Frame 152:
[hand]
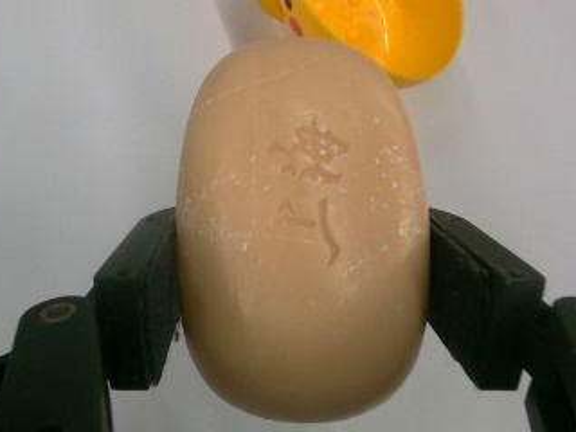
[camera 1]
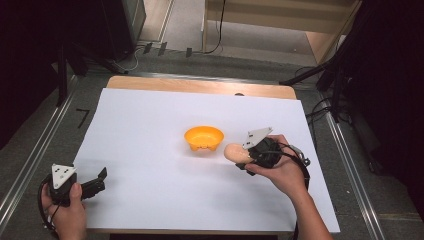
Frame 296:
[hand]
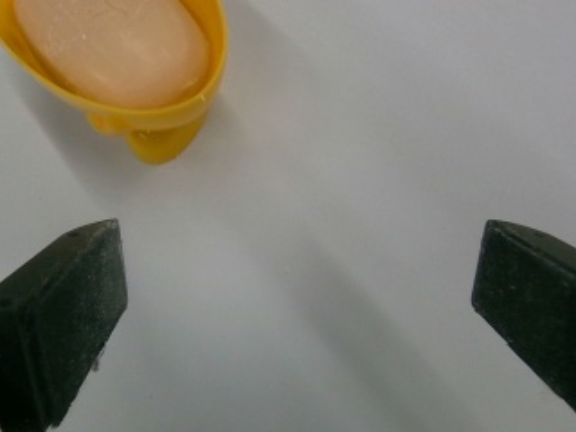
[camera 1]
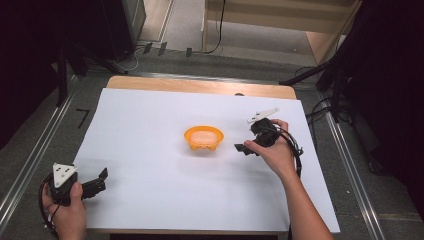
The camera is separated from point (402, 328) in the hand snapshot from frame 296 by 15.3 cm.
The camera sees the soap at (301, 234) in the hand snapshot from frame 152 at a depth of 7.5 cm.
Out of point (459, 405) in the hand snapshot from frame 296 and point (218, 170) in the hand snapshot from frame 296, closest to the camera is point (459, 405) in the hand snapshot from frame 296.
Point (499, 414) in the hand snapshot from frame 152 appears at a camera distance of 18.1 cm.
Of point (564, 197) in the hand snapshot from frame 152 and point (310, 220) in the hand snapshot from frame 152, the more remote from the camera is point (564, 197) in the hand snapshot from frame 152.
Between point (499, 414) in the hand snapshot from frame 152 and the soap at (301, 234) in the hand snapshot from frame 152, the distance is 16.5 cm.
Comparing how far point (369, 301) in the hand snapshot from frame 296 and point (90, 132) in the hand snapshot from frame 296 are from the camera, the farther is point (90, 132) in the hand snapshot from frame 296.
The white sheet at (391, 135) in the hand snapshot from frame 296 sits 18.1 cm from the camera.
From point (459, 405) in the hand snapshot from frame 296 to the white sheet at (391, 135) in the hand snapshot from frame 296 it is 11.2 cm.
